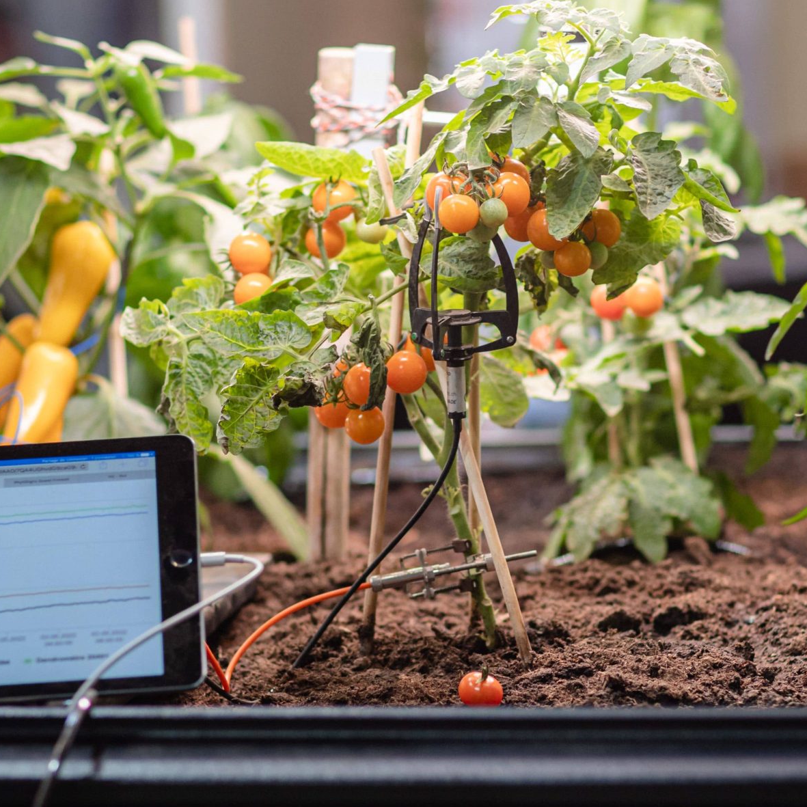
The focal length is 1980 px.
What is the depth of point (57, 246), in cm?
118.4
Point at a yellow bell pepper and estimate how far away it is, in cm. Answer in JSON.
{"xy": [72, 279], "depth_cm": 117.8}
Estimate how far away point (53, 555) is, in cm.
87.6
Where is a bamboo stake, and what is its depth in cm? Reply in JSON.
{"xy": [391, 419], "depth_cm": 97.2}
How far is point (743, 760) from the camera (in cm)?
73.1
